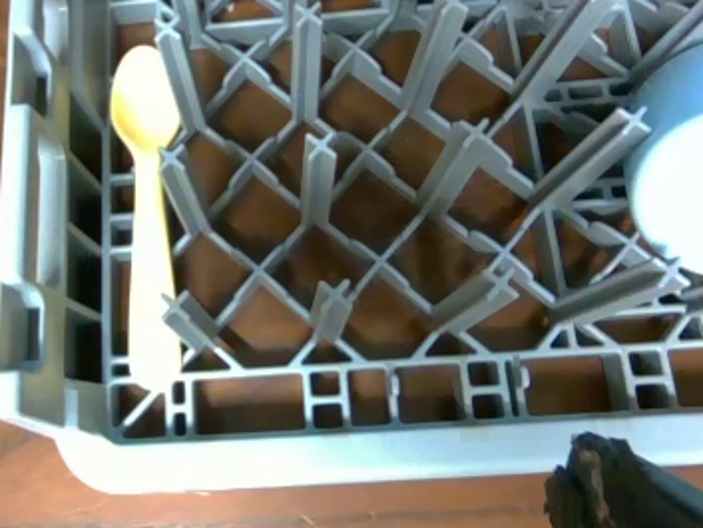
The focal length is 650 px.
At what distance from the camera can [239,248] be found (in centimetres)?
30.7

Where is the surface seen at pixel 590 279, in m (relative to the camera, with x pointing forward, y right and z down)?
(0.311, 0.104, 0.007)

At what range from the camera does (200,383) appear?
0.285 metres

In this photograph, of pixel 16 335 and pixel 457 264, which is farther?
pixel 457 264

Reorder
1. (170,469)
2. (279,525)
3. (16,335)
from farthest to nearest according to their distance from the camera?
(279,525), (170,469), (16,335)

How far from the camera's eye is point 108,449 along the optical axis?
0.250 meters

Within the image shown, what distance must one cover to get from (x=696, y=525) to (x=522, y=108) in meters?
0.265

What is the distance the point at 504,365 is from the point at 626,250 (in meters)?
0.071

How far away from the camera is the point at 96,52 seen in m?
0.293

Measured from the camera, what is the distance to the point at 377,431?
0.268m

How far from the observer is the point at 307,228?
29.7 centimetres

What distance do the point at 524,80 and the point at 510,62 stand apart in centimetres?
2.0

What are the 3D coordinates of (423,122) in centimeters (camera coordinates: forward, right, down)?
(32.3, 3.3, -6.8)

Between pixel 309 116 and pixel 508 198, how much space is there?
0.102m

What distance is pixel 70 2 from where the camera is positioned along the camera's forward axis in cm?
26.3

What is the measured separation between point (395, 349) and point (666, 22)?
0.671 feet

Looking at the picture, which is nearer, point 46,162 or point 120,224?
point 46,162

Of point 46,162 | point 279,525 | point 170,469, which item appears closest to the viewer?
point 46,162

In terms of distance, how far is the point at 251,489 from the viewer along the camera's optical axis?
0.282 metres

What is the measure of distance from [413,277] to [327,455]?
94mm

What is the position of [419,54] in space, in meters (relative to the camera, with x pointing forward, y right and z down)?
(0.278, 0.027, -0.087)

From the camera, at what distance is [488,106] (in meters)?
0.330
